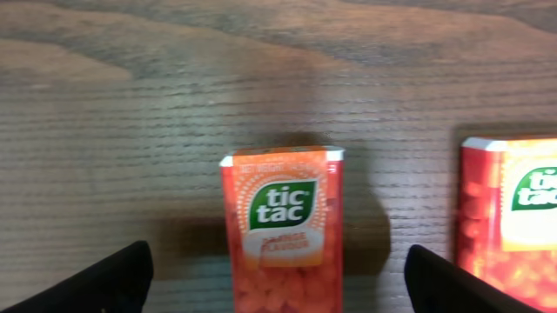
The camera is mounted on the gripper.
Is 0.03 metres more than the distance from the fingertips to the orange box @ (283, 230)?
Yes
